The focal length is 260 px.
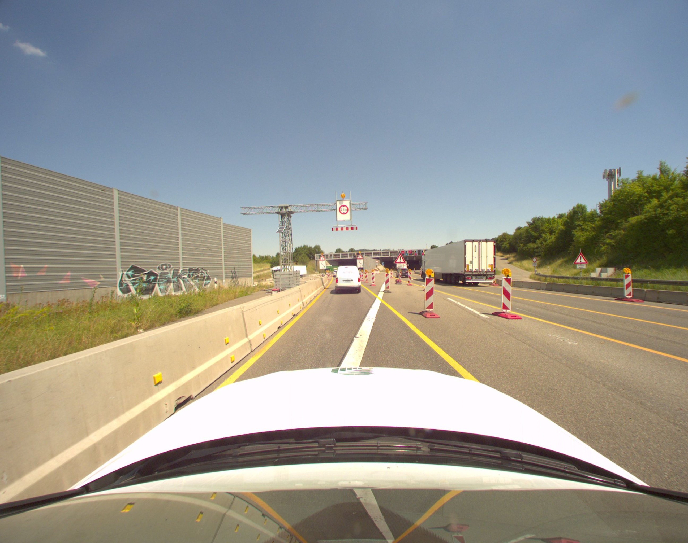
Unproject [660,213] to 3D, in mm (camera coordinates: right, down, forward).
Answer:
(28019, -4998, 23121)

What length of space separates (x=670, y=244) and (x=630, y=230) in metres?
5.31

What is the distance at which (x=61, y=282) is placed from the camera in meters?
11.0

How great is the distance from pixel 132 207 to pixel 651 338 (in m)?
20.9

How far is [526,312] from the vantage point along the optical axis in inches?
343

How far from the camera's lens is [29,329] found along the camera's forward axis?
671 centimetres

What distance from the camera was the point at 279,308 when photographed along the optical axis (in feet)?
24.6

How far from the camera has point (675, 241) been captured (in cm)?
2129

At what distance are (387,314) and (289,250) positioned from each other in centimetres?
1333

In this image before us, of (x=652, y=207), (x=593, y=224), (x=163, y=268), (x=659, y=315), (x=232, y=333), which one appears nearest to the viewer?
(x=232, y=333)

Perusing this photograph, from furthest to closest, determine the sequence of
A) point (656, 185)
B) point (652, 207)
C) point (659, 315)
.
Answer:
point (656, 185) → point (652, 207) → point (659, 315)

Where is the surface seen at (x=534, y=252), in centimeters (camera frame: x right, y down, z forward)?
(4723, -449, 6558)

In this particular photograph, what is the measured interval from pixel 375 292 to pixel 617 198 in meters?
34.6

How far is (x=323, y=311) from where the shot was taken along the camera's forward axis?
981cm

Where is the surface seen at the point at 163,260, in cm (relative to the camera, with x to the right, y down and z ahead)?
(-1145, -56, 1592)

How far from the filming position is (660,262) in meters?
21.3

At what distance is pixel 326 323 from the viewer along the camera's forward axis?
7.60m

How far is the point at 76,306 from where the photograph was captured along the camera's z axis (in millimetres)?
10360

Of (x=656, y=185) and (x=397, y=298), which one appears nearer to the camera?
(x=397, y=298)

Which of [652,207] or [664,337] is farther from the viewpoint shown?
[652,207]

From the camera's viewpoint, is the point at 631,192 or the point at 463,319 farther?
the point at 631,192

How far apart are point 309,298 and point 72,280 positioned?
411 inches

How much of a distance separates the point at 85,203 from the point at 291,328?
12618 millimetres
